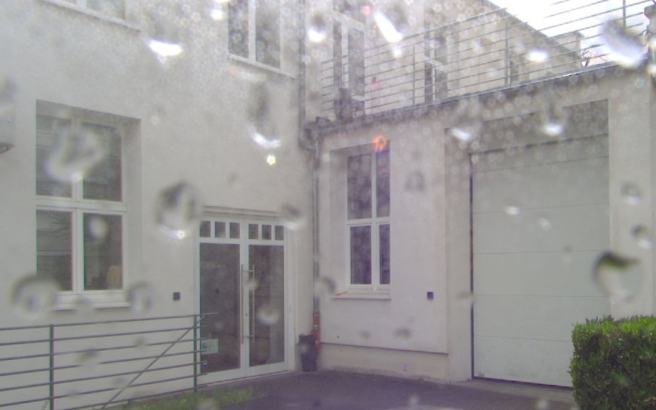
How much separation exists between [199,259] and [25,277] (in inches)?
97.9

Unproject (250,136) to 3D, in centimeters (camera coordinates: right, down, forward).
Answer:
(-121, -102, 1052)

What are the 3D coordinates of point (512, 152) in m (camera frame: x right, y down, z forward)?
(2.75, -0.76, 9.46)

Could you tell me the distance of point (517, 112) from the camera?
28.4 ft

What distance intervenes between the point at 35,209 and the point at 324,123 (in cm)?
503

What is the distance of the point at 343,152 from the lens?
11.3 meters

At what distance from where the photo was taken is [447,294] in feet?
30.4

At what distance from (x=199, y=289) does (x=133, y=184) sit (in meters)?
1.74

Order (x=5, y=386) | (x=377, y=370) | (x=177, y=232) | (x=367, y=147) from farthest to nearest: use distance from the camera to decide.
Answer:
(x=367, y=147) → (x=377, y=370) → (x=177, y=232) → (x=5, y=386)

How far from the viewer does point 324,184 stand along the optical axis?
442 inches

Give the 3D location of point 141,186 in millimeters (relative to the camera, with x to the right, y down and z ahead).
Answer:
(-2539, -236, 9169)

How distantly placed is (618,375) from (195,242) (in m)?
6.24

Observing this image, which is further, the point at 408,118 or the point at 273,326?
the point at 273,326

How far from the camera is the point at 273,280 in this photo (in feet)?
37.1

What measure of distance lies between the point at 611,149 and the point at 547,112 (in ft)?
3.19

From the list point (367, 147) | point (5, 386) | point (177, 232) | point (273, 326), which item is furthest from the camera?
point (273, 326)

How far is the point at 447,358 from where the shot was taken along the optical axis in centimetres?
921

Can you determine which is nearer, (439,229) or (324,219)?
(439,229)

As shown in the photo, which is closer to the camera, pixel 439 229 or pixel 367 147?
pixel 439 229

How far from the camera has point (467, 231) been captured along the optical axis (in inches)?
385

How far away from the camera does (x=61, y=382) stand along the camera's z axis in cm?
798

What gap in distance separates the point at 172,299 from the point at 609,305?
237 inches

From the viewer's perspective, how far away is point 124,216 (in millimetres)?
9319
